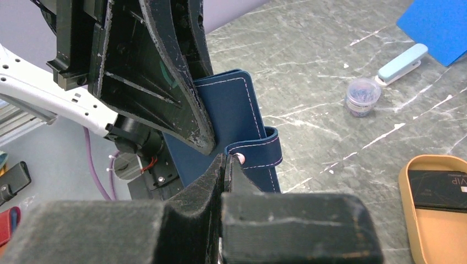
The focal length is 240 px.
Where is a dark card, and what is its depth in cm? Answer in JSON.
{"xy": [438, 186], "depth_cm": 38.1}
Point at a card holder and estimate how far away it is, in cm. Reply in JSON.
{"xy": [245, 137], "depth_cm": 15.3}
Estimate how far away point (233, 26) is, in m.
0.695
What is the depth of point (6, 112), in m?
0.732
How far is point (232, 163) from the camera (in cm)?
12.3
